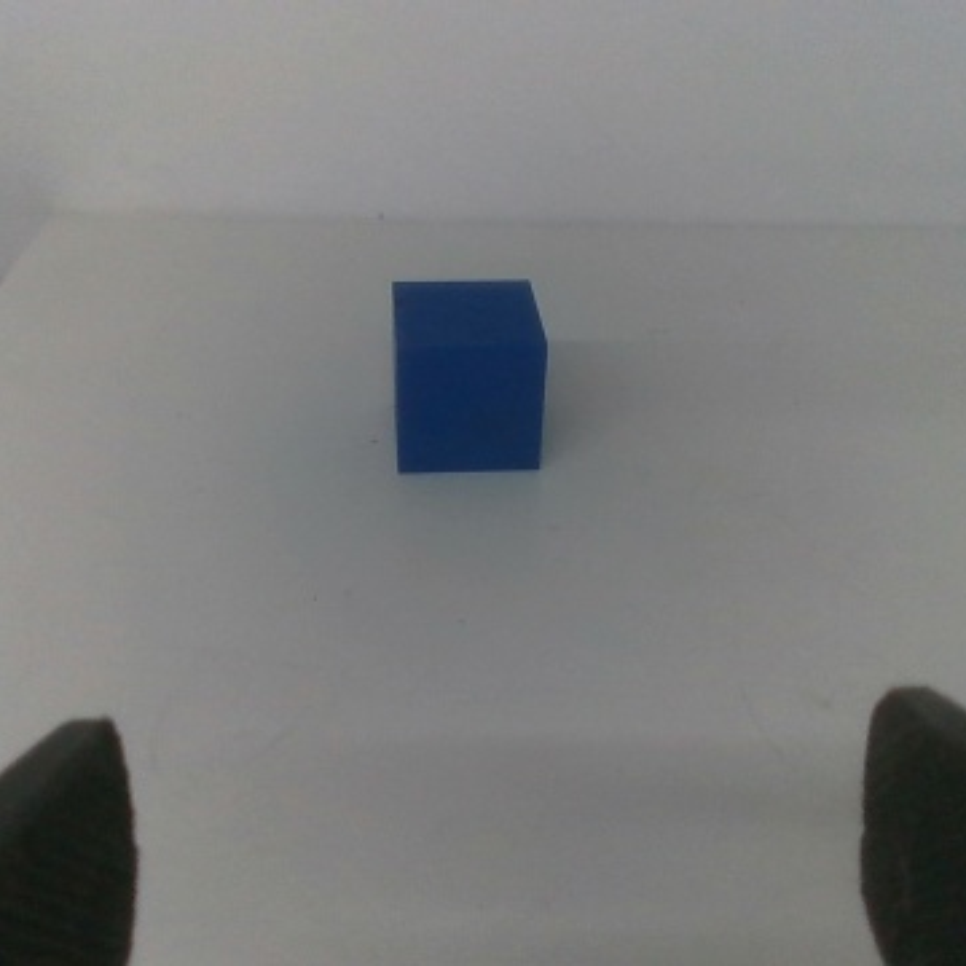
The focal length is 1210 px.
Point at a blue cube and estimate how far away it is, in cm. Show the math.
Pixel: (465, 323)
Edges: (469, 283), (469, 470)
Apparent span = 470 - 283 = 187 px
Real span ≈ 6.8 cm
Depth = focal length * real span / apparent span = 1210 * 6.8 / 187 = 44.0 cm
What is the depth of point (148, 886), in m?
0.288
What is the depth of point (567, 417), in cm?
47.0
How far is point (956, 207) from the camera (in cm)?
62.5
